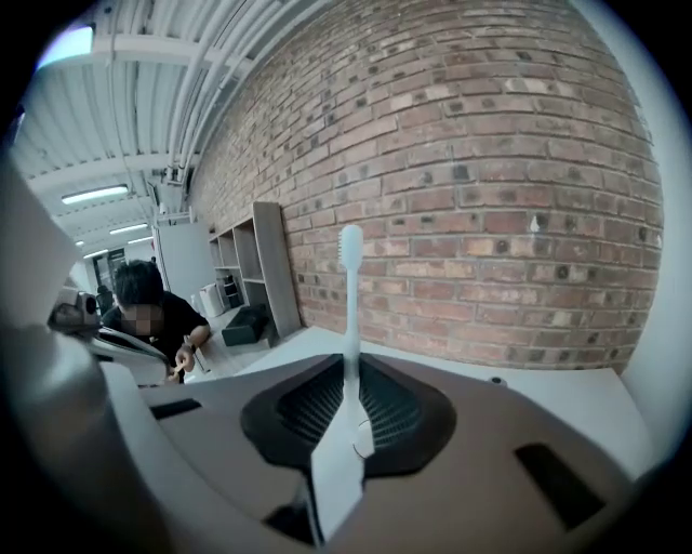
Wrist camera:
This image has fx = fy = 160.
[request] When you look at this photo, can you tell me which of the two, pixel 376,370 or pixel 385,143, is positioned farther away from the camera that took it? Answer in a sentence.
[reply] Pixel 385,143, it's more distant.
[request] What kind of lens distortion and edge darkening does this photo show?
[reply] It has a fisheye look, with curved lines and black corners.
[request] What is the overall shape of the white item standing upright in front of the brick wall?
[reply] It is long and thin, with a narrow neck and a small rounded head.
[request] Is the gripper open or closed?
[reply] It looks closed, holding an item.
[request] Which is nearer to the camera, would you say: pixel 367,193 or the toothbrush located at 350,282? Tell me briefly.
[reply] The toothbrush located at 350,282, it seems.
